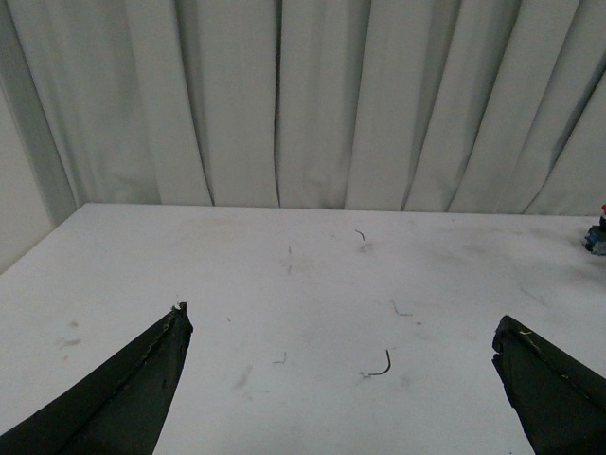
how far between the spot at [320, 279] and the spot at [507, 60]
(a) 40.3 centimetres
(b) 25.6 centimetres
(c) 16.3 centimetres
a
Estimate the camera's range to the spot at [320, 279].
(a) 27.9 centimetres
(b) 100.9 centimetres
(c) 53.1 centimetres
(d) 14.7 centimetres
c
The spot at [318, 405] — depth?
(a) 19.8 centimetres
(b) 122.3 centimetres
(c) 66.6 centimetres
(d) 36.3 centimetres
d
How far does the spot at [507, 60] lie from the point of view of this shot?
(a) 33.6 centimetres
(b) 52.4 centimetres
b
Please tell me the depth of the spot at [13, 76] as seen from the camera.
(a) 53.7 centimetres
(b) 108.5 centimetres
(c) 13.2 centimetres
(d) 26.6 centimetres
a
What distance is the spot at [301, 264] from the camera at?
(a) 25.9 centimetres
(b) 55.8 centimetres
b
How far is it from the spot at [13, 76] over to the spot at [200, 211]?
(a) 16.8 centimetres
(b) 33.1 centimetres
b
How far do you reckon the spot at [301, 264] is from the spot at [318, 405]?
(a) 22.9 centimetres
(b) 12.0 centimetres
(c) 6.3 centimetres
a
